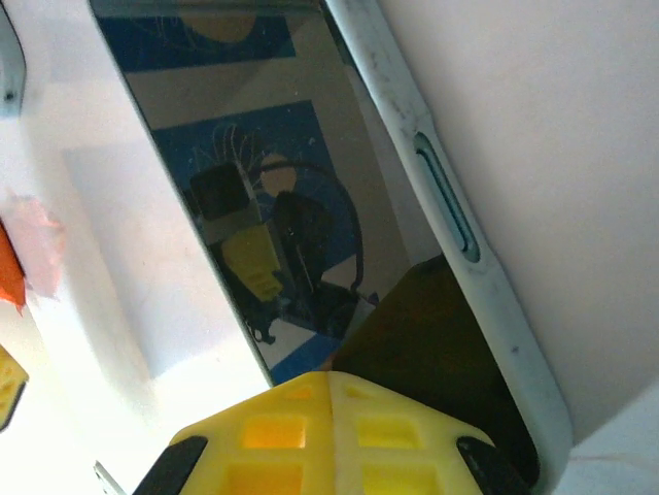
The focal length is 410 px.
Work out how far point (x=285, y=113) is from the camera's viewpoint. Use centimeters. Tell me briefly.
The estimated depth of point (x=285, y=113) from the camera is 8.4cm.

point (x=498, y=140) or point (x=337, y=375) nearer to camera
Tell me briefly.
Comparing how far point (x=498, y=140) and point (x=337, y=375) are from the camera, the nearer is point (x=498, y=140).

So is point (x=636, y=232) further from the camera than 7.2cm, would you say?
No.

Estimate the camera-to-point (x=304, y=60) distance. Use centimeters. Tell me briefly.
Point (x=304, y=60) appears at a camera distance of 7.7cm.

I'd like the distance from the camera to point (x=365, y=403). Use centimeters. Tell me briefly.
Looking through the camera, point (x=365, y=403) is about 7.6cm away.

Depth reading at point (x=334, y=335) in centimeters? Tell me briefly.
Measured from the camera, point (x=334, y=335) is 9.2cm away.

